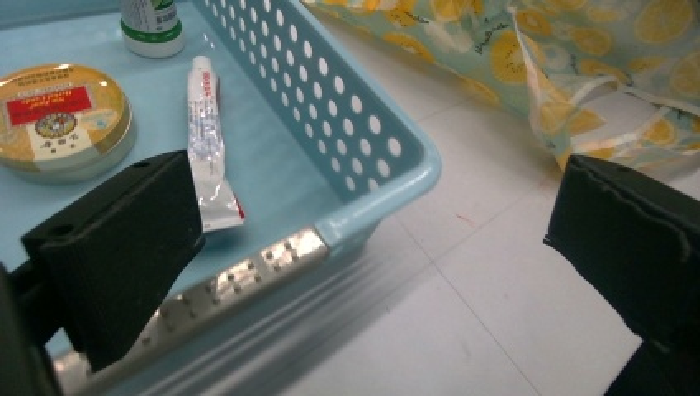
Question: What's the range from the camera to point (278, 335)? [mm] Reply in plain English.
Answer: Point (278, 335) appears at a camera distance of 178 millimetres.

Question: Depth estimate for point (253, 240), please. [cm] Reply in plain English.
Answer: The estimated depth of point (253, 240) from the camera is 19.8 centimetres.

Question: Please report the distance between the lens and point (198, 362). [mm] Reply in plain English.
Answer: The estimated depth of point (198, 362) from the camera is 163 millimetres.

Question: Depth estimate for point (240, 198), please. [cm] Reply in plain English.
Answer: The z-distance from the camera to point (240, 198) is 21.0 centimetres.

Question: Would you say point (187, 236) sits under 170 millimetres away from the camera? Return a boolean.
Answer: True

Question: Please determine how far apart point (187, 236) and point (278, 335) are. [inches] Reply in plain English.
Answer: Taking depth into account, point (187, 236) and point (278, 335) are 4.5 inches apart.

